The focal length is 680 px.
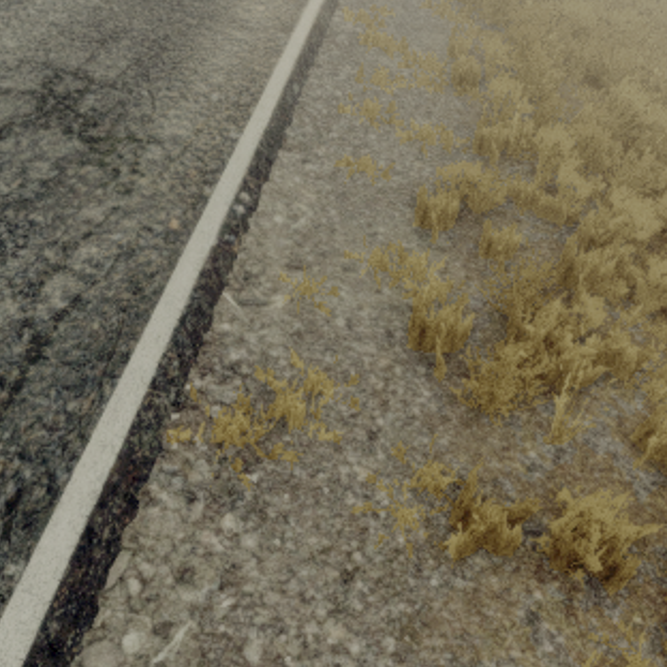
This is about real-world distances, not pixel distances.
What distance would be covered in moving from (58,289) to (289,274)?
5.43 feet

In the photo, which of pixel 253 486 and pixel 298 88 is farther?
pixel 298 88

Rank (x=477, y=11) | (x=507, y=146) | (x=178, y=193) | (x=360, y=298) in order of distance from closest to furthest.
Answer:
(x=360, y=298) → (x=178, y=193) → (x=507, y=146) → (x=477, y=11)

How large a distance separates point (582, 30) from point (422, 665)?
409 inches

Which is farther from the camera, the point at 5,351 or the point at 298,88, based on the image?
the point at 298,88

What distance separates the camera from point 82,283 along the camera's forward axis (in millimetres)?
4680

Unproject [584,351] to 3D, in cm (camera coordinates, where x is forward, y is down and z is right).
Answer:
(476, 14, 178)

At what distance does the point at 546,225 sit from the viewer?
652 centimetres

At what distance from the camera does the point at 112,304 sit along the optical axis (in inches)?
181

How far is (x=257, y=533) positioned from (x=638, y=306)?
359 cm

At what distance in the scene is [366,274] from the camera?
18.1 feet

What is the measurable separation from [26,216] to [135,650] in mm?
3298

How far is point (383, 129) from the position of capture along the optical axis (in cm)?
754

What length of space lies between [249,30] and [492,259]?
4.62m

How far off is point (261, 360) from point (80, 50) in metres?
4.53

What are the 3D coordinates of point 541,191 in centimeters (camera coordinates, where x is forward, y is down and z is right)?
(650, -133, 199)

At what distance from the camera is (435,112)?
26.5 ft

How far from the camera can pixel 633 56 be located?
948 cm

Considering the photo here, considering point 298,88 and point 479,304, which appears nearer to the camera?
point 479,304

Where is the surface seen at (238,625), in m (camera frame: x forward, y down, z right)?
(3.25, 1.42, -0.46)

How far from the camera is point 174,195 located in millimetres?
5659

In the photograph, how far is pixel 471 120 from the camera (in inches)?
317

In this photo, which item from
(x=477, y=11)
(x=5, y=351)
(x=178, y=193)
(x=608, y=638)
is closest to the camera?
(x=608, y=638)
